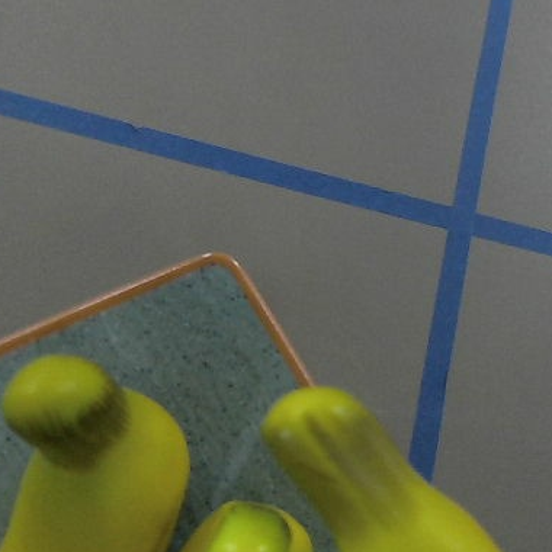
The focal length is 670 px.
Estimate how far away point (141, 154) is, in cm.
25.8
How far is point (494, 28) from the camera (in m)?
0.302
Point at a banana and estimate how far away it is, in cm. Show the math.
Position in the image: (106, 474)
Edges: (22, 480), (180, 504)
Span in pixels = √((180 − 22)² + (504 − 480)²) = 160 px
True span ≈ 3.3 cm
Depth = focal length × true span ÷ span in pixels = 670 × 3.3 ÷ 160 = 13.8 cm
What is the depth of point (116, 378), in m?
0.180
